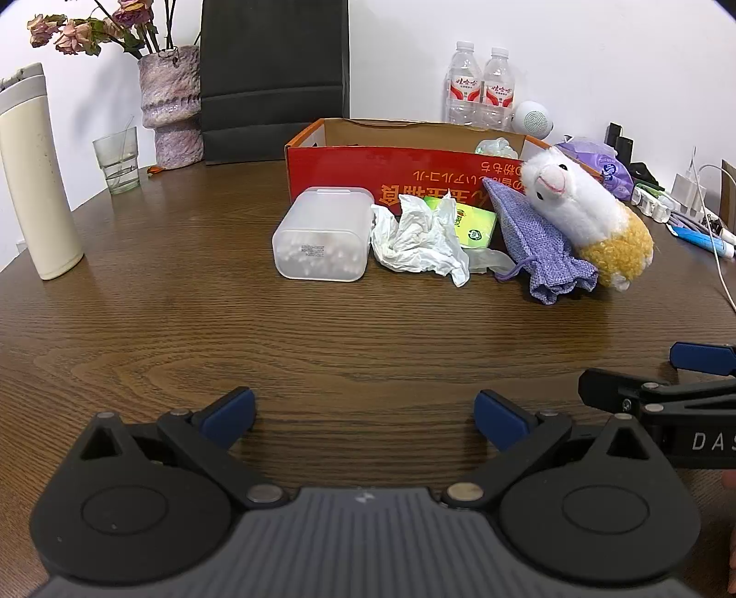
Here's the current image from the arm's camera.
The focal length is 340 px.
### Is the camera more than 20 centimeters away from the spot at pixel (131, 199)? Write 1 for yes and 0 for no.
1

### is the camera less than 7.5 centimeters away from the spot at pixel (351, 417)
Write 1 for yes and 0 for no.
0

### Range to the spot at pixel (330, 354)? Measure in cm.
18.3

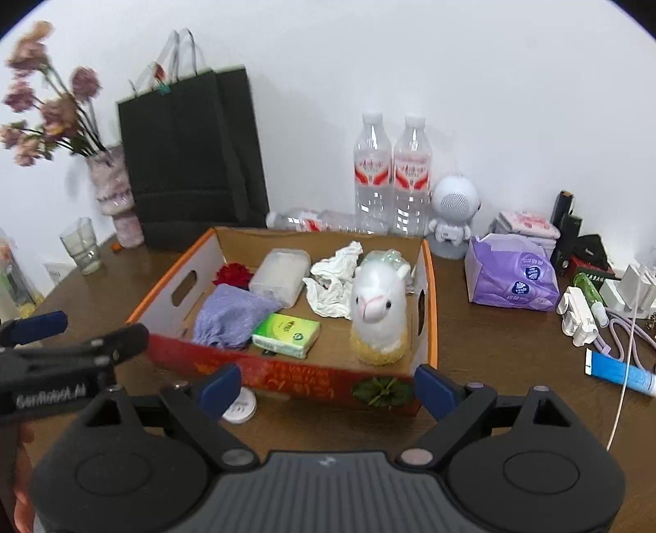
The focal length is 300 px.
### Is the camera more than 100 centimeters away from the spot at pixel (426, 191)? Write 1 for yes and 0 for no.
0

### is the camera less than 20 centimeters away from the spot at pixel (259, 418)
Write 1 for yes and 0 for no.
0

### Range to the spot at pixel (138, 280)? Measure in cm.
48.8

